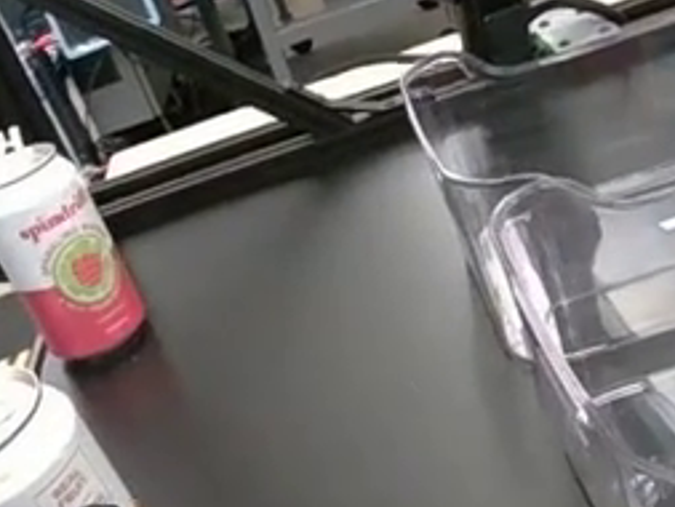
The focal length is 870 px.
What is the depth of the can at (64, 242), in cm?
52.0
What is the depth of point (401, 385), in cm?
44.9
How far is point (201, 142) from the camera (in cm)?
79.8
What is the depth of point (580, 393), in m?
0.241
